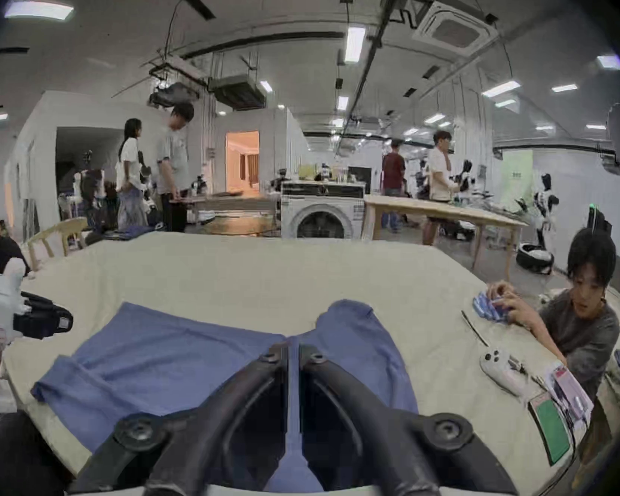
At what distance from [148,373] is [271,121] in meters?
6.737

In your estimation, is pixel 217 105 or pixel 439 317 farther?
pixel 217 105

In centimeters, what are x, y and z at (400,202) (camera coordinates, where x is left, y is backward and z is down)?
(-72.6, -158.6, -36.4)

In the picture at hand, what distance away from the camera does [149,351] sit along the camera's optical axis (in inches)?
11.49

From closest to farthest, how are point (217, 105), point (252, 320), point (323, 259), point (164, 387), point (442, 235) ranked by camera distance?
1. point (164, 387)
2. point (252, 320)
3. point (323, 259)
4. point (442, 235)
5. point (217, 105)

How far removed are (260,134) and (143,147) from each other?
3393 millimetres

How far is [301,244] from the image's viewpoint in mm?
1017

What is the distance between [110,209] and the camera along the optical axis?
3.106 metres

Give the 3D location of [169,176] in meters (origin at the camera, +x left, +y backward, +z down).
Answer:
(1.181, -1.483, -0.622)

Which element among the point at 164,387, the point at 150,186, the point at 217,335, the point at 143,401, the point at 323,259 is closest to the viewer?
the point at 143,401

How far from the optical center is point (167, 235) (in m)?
1.067

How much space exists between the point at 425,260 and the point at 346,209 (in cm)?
73.2

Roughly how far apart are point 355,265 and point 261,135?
6.284 m

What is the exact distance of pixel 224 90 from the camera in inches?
161.99

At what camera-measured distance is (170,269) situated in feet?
2.140

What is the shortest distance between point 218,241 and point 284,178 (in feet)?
6.732

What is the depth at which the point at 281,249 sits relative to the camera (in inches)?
36.99

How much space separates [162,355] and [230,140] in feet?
23.497

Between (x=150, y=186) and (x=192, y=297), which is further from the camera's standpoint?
(x=150, y=186)

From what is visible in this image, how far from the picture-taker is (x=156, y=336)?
0.333 metres

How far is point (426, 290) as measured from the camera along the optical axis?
0.612 metres

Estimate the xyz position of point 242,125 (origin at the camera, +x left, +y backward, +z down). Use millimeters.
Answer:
(2035, -5691, -3848)
